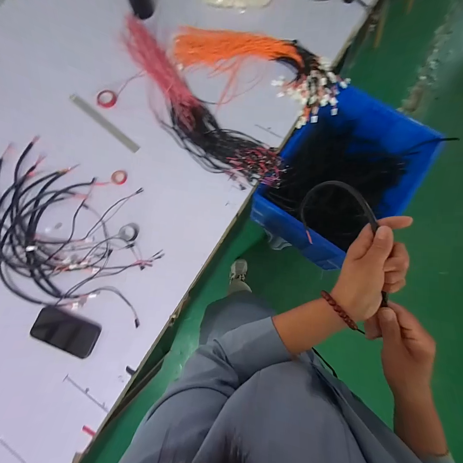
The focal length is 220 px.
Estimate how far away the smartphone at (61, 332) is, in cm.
56.3
